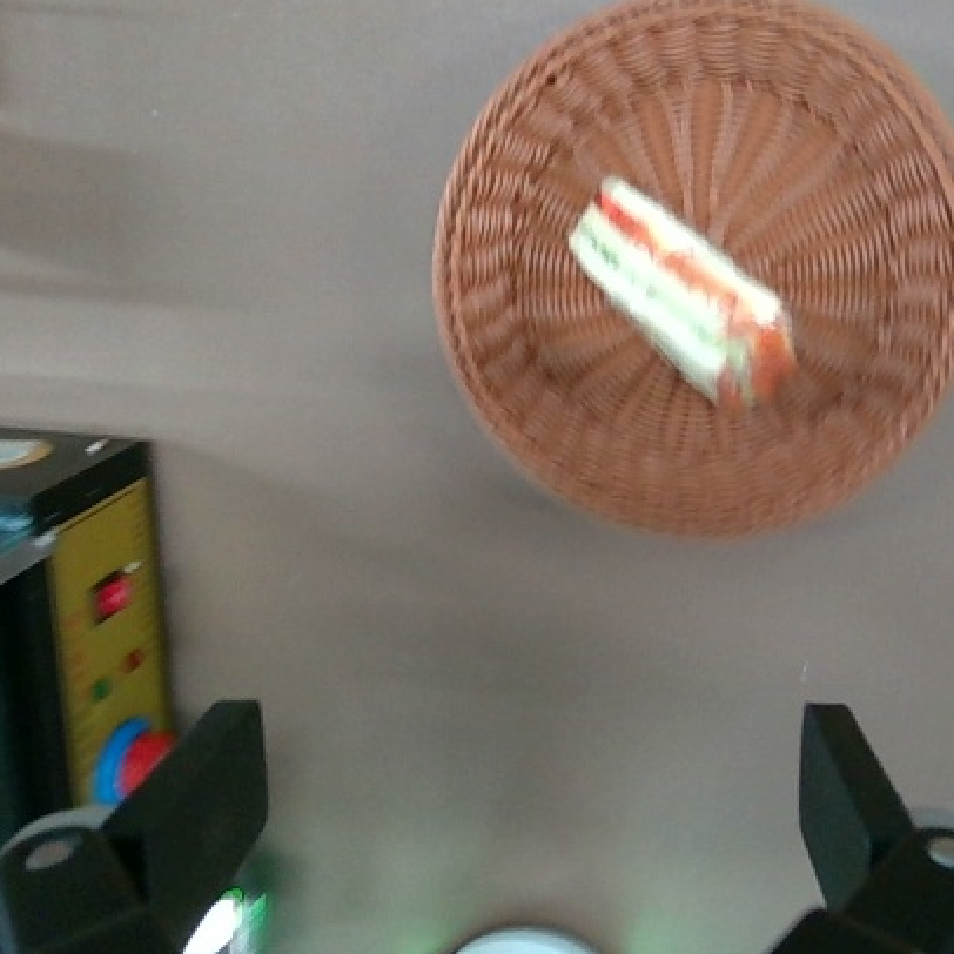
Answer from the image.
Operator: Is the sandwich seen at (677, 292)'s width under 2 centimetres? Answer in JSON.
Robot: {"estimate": false}
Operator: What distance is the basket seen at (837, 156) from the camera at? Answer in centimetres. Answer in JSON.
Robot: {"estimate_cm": 50.6}
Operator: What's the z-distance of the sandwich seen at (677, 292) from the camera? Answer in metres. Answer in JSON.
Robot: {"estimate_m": 0.443}
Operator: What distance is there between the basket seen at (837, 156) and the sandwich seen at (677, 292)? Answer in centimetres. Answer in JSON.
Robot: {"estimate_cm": 14.2}
